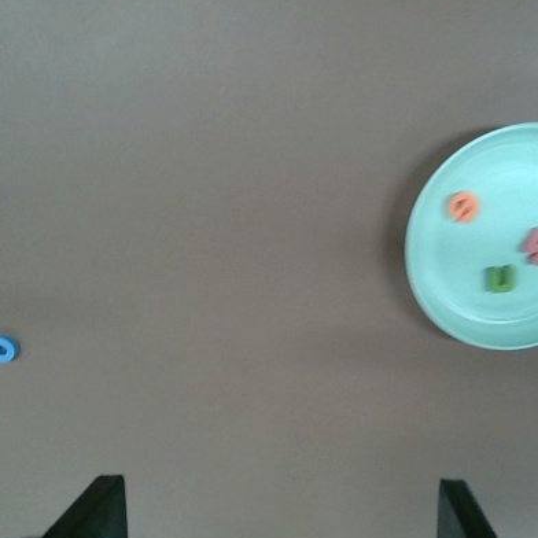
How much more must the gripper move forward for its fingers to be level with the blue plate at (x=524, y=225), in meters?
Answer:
It's 0.314 metres.
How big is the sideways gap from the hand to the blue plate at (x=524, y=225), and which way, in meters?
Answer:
Roughly 0.193 metres to the right for the blue plate at (x=524, y=225).
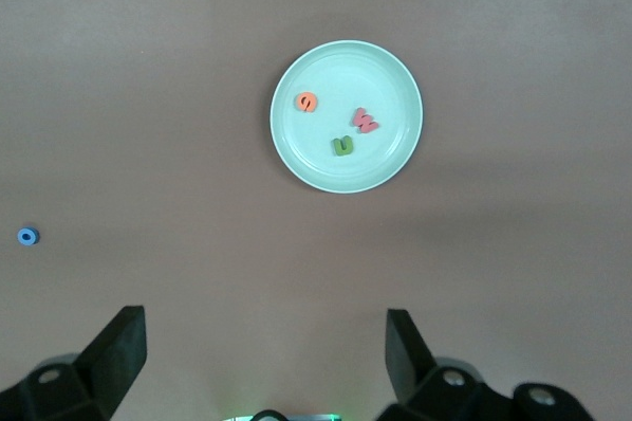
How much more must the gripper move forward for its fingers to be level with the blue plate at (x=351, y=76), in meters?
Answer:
It's 0.389 metres.
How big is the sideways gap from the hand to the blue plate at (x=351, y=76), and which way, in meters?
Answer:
Roughly 0.086 metres to the right for the blue plate at (x=351, y=76).
